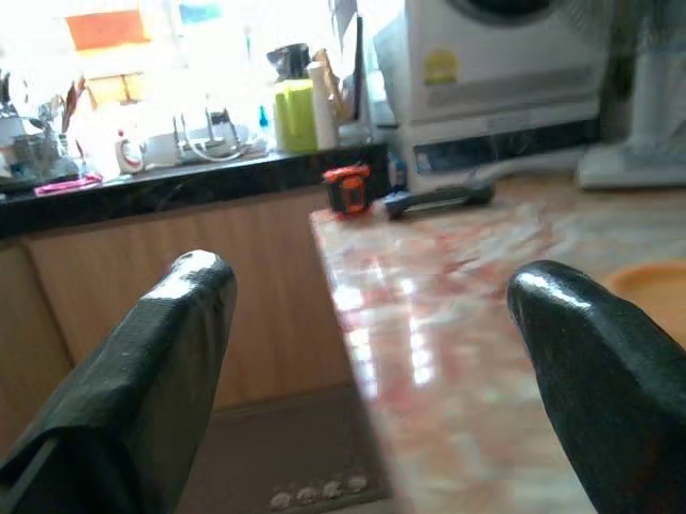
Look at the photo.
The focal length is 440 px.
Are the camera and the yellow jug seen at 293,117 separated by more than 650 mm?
yes
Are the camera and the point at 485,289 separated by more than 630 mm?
no
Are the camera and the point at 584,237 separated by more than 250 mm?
yes
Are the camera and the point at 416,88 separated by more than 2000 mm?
no
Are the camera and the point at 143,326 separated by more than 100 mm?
no
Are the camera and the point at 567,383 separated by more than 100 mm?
no
